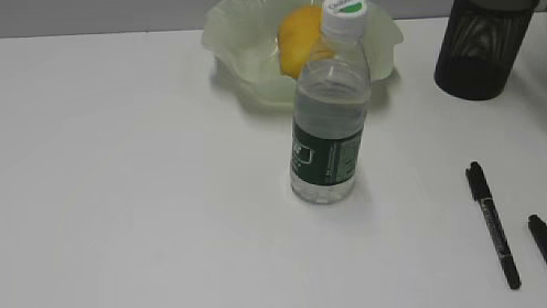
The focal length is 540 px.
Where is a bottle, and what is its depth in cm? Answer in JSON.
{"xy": [332, 99], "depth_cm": 40.7}
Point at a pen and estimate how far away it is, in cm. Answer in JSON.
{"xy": [545, 241], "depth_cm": 45.9}
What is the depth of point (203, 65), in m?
0.629
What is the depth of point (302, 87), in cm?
41.3
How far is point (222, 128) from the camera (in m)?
0.556
